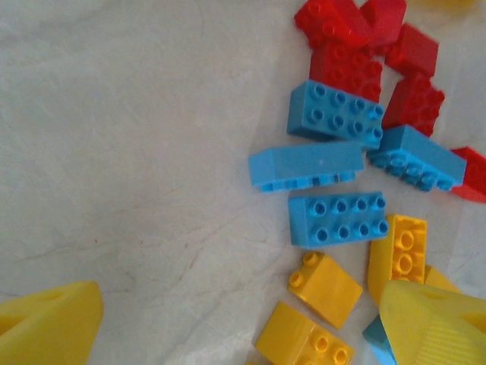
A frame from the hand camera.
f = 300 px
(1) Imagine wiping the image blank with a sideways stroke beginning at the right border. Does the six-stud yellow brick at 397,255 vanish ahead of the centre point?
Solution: Yes
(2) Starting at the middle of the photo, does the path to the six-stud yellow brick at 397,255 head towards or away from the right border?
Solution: Towards
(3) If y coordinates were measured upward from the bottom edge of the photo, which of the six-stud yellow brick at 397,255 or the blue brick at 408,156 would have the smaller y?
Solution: The six-stud yellow brick
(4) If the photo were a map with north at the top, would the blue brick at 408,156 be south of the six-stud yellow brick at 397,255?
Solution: No
